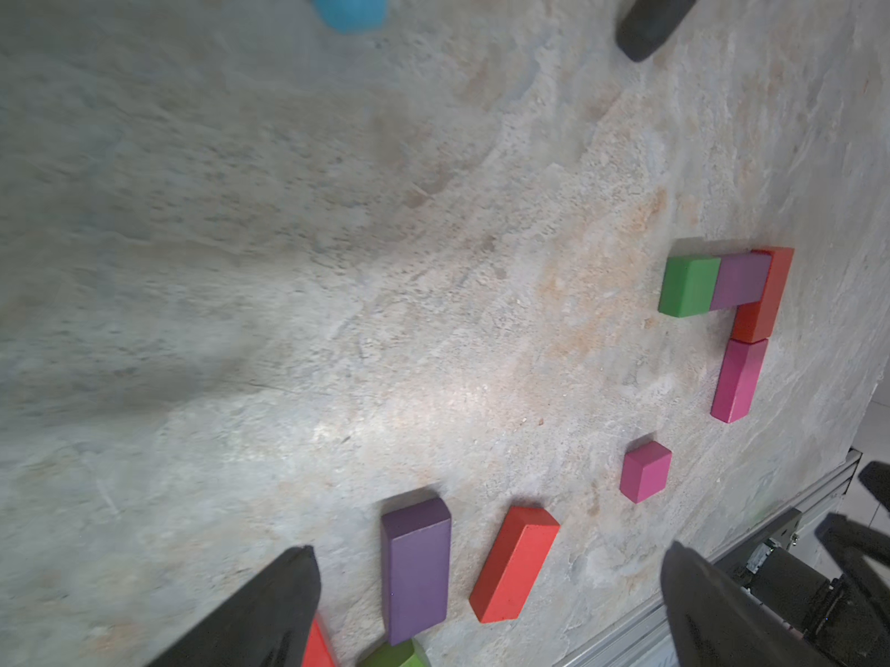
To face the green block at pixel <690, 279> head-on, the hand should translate 108 millimetres to the right and 28 millimetres up.
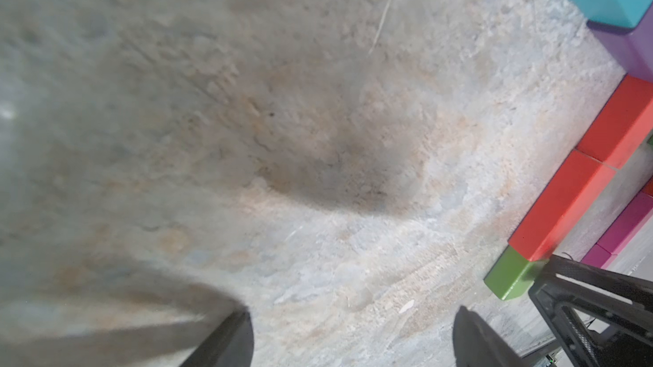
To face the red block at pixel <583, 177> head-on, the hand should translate 114 millimetres to the right and 10 millimetres up.
